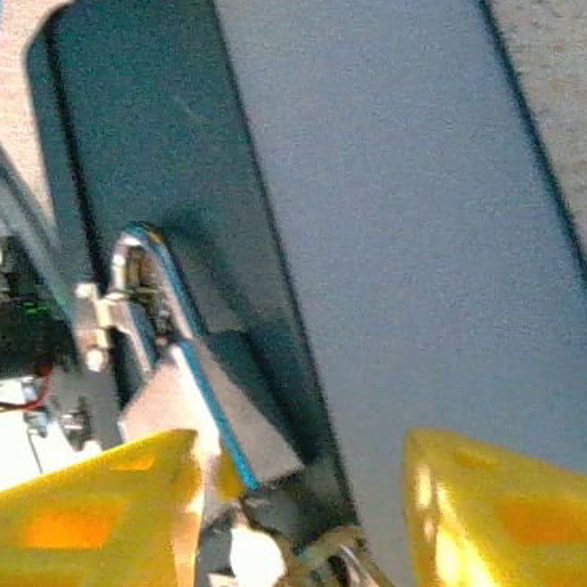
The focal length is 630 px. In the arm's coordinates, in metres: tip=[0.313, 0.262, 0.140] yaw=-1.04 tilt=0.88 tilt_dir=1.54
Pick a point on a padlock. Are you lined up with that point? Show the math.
Padlock: pixel (186, 397)
Spot straight below the gripper: (372, 431)
Gap right in the picture ~ -0.027 m
Gap up in the picture ~ 0.004 m
Picture right, in the arm's axes = (cos(yaw), sin(yaw)) = (cos(-1.04), sin(-1.04)) = (0.506, -0.862)
Picture up, in the arm's axes = (-sin(yaw), cos(yaw)) = (0.862, 0.506)
Move = gap right * picture right + gap up * picture up = -0.027 * (0.506, -0.862) + 0.004 * (0.862, 0.506) = (-0.010, 0.025) m
Goal = tip + move = (0.313, 0.262) + (-0.010, 0.025) = (0.303, 0.287) m
Distance to move = sqrt((-0.010)**2 + 0.025**2) = 0.027 m
Lined up (within 0.02 m)? 0.027 >= 0.02, so no
